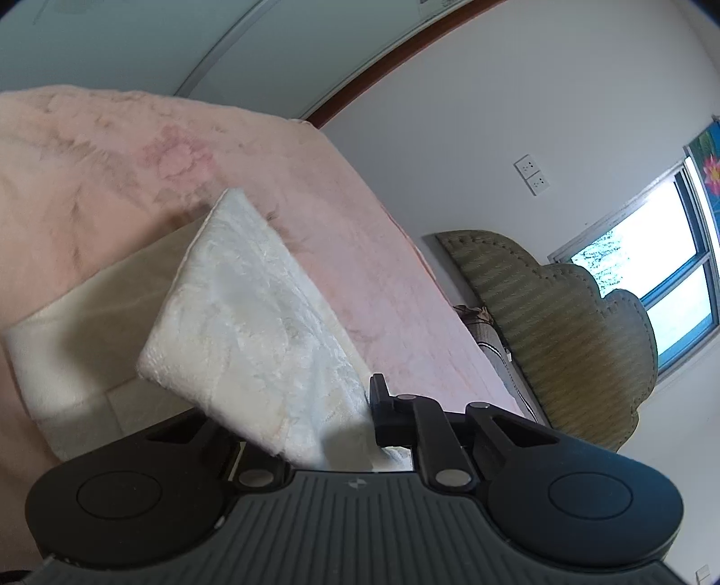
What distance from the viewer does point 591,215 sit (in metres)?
1.216

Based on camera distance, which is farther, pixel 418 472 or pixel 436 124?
pixel 436 124

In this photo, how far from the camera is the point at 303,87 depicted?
103.3 centimetres

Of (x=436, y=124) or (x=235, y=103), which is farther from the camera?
(x=436, y=124)

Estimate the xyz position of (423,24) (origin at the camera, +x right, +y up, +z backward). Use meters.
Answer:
(0.266, 1.135, -0.997)

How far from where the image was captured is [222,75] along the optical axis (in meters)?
0.663

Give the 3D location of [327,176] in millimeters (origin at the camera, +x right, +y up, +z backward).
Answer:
(-51, 211, -526)

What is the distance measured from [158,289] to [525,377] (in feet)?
5.668

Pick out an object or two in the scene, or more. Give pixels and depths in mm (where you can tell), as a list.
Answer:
- window (653, 270)
- pink bedspread (135, 171): 183 mm
- pants (252, 315)

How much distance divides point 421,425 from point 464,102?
147.4 centimetres

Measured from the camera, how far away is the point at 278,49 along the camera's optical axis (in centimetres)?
70.6

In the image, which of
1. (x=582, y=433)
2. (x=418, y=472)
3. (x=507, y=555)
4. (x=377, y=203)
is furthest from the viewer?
(x=582, y=433)

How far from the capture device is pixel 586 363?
142.6cm

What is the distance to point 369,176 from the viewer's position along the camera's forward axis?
4.567 ft

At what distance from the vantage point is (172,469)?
59 millimetres

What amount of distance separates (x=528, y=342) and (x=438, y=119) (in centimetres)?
110.3

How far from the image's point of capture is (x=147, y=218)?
0.590 ft

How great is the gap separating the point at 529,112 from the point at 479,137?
271 mm
